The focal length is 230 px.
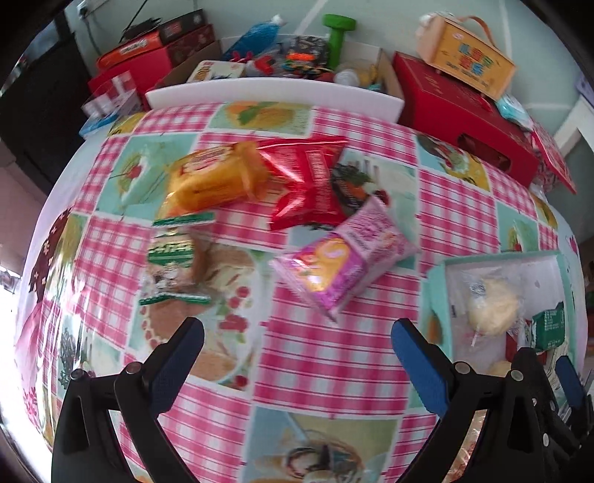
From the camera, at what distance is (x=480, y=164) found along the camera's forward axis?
8.92 inches

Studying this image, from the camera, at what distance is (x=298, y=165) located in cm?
16.2

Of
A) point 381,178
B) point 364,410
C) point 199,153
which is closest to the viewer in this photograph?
point 364,410

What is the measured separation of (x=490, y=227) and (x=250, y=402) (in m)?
0.315

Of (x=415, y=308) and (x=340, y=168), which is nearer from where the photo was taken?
(x=415, y=308)

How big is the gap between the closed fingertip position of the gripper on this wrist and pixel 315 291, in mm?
24

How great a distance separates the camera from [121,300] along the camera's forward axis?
169 millimetres

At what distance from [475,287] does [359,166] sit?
16.3 centimetres

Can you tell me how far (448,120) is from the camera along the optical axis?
0.267 meters

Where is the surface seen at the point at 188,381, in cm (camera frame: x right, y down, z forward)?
(-8.7, 10.2, 15.0)

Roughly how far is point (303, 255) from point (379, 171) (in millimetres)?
133

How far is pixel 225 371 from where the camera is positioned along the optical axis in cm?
15.5

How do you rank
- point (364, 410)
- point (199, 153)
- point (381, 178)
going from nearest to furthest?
point (364, 410), point (199, 153), point (381, 178)

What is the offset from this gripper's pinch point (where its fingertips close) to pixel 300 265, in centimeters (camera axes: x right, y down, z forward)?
(0.3, -2.8, 2.7)

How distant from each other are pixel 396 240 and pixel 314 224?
74 mm

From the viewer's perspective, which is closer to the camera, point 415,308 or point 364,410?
point 364,410

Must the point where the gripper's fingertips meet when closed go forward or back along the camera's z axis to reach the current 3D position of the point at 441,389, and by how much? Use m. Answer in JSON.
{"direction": "back", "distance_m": 0.073}

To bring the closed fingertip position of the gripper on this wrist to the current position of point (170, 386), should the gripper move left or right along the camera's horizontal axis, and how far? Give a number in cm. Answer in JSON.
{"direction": "left", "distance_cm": 4.8}

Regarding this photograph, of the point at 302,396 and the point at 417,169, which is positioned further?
the point at 417,169

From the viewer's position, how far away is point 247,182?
0.541 ft

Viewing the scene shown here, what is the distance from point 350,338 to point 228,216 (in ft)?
0.493

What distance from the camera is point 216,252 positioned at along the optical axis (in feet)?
0.622

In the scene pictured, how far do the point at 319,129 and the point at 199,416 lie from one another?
305 millimetres

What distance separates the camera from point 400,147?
22.5cm

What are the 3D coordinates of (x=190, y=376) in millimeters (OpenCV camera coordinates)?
(-85, 98, 151)

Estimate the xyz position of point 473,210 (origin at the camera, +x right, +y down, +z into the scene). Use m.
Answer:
(0.210, -0.053, 0.207)

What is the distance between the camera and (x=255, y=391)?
0.150 meters
